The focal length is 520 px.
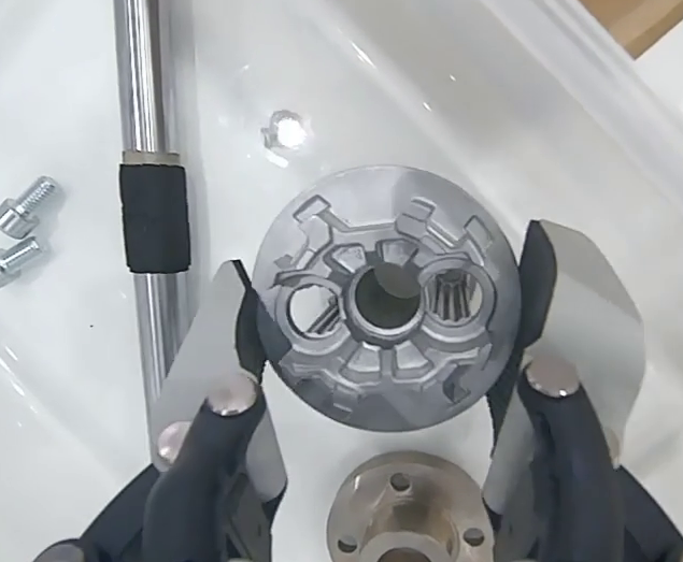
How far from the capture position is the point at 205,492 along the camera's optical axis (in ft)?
0.25

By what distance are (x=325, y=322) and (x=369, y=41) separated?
94mm

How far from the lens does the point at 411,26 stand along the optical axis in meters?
0.15

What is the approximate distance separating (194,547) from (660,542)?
0.06 metres

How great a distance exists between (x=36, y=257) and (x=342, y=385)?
14.2cm

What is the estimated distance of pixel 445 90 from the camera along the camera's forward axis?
15.3 centimetres

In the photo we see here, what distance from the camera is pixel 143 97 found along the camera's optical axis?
0.17 metres

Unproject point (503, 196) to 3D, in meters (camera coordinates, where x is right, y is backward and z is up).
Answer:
(0.050, -0.156, 0.025)

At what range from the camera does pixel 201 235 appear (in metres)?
0.18

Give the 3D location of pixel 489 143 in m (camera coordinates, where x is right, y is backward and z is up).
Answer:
(0.045, -0.153, 0.041)

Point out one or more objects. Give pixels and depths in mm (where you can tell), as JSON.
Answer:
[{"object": "flanged brass-coloured hub", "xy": [404, 531], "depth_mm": 162}, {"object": "black band", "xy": [156, 218]}, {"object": "small nut", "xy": [285, 129], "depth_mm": 167}]

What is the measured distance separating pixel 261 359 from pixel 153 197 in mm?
85

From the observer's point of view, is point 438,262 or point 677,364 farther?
point 677,364

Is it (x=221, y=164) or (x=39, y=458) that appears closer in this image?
(x=221, y=164)

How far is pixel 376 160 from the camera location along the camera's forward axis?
0.16 m

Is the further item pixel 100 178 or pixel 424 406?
pixel 100 178

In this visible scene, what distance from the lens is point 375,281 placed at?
4.22 inches

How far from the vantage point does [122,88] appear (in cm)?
17.0
